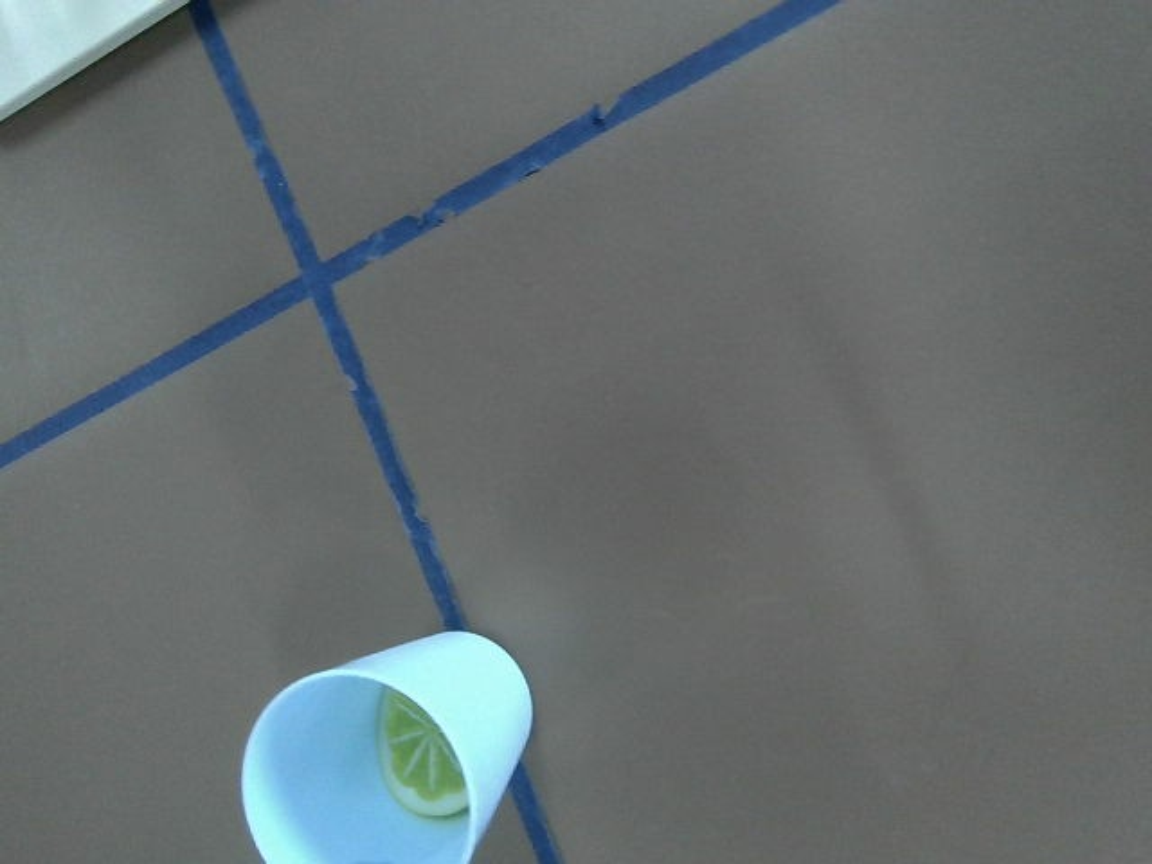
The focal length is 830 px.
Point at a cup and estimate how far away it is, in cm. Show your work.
Location: (321, 805)
Opposite edges: (247, 747), (522, 747)
Size in pixels = 522 - 247 = 275 px
Physical size ≈ 8.8 cm
Distance from the camera = focal length * physical size / size in pixels = 830 * 8.8 / 275 = 26.6 cm
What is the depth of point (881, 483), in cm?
28.3
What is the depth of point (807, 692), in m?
0.292
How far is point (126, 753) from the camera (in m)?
0.367
